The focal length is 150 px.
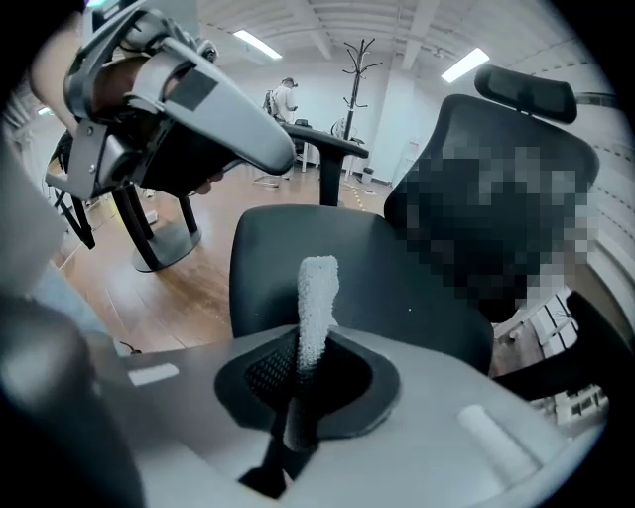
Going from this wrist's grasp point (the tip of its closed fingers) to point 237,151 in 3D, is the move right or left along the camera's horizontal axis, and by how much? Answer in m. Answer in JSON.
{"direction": "left", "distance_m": 0.034}

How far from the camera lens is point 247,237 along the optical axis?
0.833 feet

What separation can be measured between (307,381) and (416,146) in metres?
4.005

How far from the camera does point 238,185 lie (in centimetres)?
187.7

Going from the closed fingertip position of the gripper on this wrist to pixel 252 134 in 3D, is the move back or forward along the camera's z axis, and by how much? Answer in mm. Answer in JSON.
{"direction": "back", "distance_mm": 43}

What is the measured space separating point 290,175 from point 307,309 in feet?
9.413

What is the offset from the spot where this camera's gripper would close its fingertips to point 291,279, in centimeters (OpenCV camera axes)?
(-2.6, -1.3, 9.8)

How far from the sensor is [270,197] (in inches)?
65.05

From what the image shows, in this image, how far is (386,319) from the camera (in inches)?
6.89

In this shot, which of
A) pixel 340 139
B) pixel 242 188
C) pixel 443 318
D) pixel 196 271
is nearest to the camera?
pixel 443 318

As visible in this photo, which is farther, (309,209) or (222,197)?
(222,197)

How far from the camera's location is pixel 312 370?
0.076 m

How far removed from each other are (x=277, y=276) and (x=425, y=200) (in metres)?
0.442

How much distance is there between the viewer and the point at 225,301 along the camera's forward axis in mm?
617

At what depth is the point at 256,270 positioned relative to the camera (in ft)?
0.685

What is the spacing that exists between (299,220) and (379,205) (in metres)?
2.000

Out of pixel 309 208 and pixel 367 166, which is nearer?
pixel 309 208

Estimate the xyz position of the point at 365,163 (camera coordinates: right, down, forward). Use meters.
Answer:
(1.142, -1.979, 3.013)

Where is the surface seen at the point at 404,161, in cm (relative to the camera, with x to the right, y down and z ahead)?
(195.3, -196.1, 271.2)

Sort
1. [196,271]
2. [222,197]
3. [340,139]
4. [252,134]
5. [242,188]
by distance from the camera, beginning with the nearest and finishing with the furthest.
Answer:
1. [252,134]
2. [340,139]
3. [196,271]
4. [222,197]
5. [242,188]

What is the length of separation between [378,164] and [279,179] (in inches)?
89.21

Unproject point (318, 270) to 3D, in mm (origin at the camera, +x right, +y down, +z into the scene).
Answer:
(3, 13, 97)

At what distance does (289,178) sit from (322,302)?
8.661ft

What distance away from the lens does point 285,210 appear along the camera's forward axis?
0.325m

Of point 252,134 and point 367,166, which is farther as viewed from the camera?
point 367,166

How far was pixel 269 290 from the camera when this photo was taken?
18.7 centimetres

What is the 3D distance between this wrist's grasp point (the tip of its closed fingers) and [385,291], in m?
0.161
